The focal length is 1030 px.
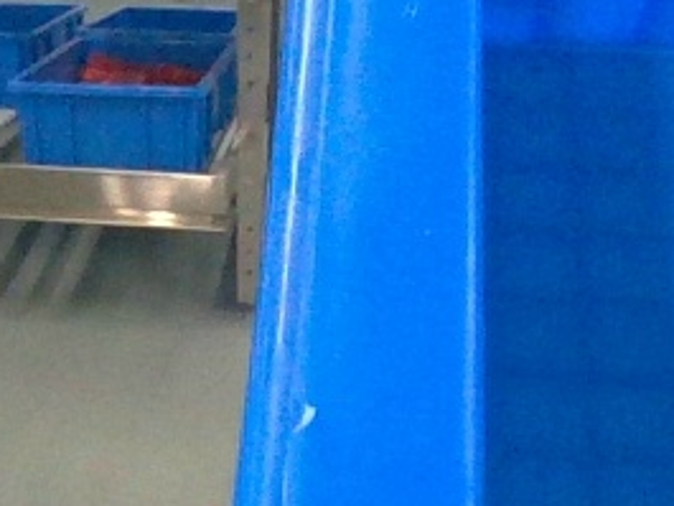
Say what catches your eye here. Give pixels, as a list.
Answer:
- shelf (80, 194)

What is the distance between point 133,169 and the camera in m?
1.809

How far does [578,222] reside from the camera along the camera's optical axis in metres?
0.280

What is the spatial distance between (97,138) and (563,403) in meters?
1.626

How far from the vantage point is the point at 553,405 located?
255 millimetres

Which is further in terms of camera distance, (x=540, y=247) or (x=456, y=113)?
(x=540, y=247)

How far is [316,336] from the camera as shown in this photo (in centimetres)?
8.5

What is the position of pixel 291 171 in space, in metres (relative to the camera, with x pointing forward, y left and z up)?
(0.100, 0.004, 0.008)

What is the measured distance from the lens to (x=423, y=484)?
0.259ft

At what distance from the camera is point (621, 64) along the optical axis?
300mm

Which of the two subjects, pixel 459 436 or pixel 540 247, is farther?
pixel 540 247

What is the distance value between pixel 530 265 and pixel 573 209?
2.1 cm

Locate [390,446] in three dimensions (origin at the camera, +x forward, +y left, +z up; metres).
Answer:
(0.080, -0.004, -0.015)

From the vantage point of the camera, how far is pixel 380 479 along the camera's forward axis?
0.079 metres

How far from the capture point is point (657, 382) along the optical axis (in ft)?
0.853

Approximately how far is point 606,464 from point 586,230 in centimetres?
6.4
